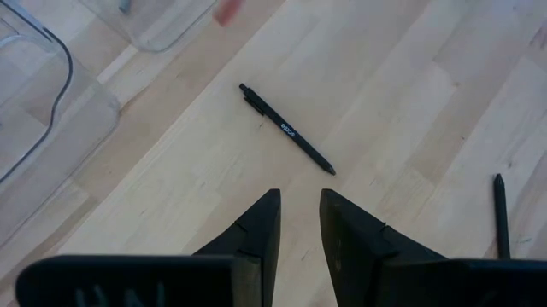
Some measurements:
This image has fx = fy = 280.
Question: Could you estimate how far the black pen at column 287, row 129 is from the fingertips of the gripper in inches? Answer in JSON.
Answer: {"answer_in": 8.3}

